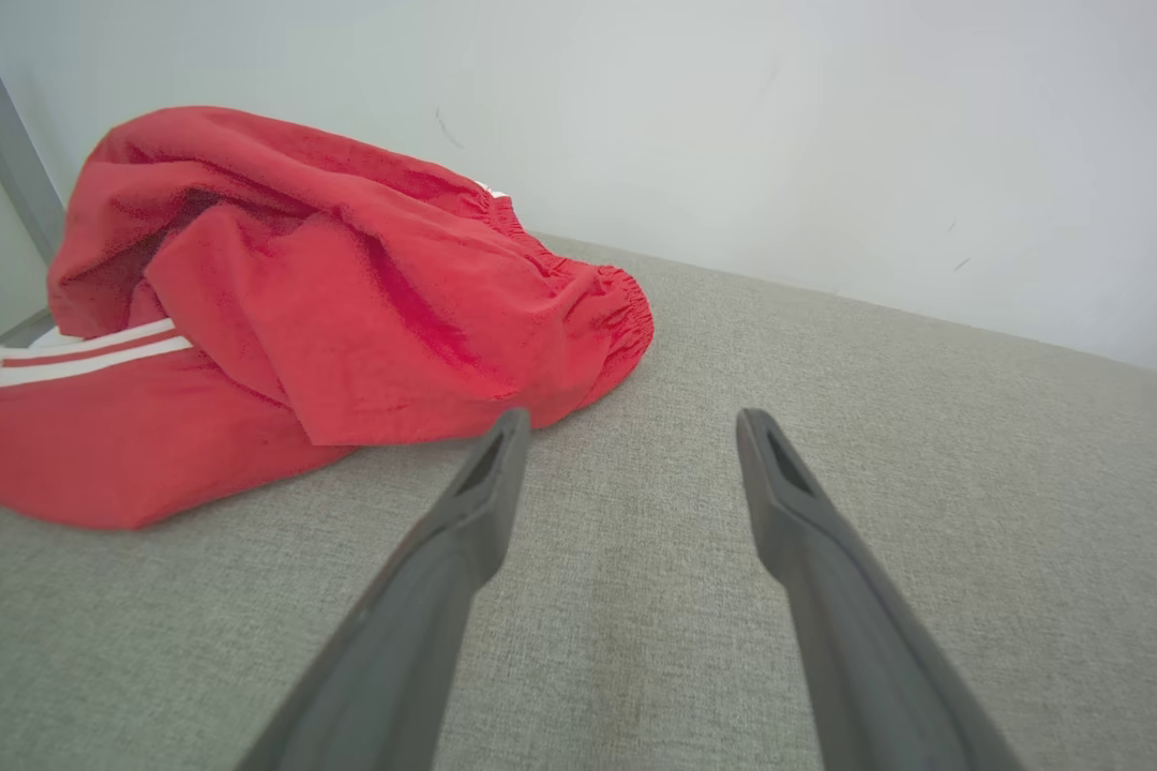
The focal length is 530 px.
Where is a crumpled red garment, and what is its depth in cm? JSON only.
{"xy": [349, 312], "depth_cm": 17.4}
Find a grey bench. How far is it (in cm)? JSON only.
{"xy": [1013, 514], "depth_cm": 24.2}
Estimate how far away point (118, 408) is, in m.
0.180
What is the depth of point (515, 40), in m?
0.467
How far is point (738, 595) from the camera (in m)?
0.191
